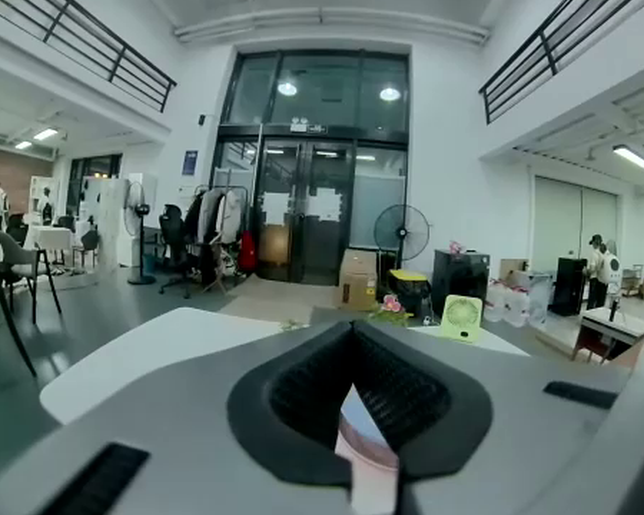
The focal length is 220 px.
Compute the depth of pixel x=377, y=39 in camera coordinates. Report lengths in metres.

2.79 meters

Depth of pixel x=324, y=60 from the viewer? Report lengths in metres.

3.37 meters

For the log: distance between pixel x=465, y=97 and pixel x=319, y=17? Report lengths in metres.

3.25 meters

Quick sanity check: pixel x=491, y=233 more than 2 meters out from the camera?

Yes

How far is pixel x=465, y=97 from me, looking through this camera? Report lengths in metres.

2.77 meters

What is the direct line distance between pixel x=324, y=60 and pixel x=491, y=233? Report lengths in metres.

4.79 meters

